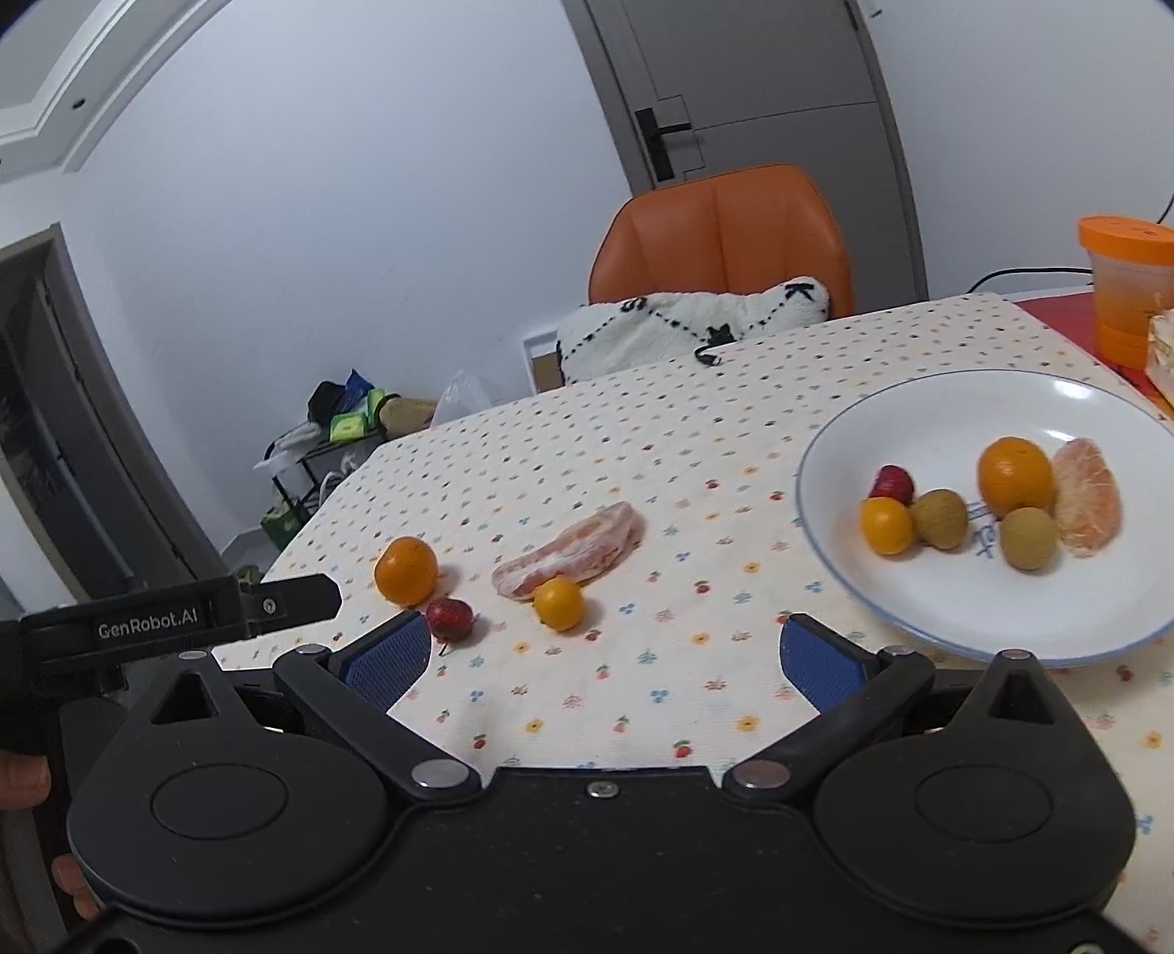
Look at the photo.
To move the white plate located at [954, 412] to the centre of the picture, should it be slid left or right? left
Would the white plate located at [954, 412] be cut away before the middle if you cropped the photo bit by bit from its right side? yes
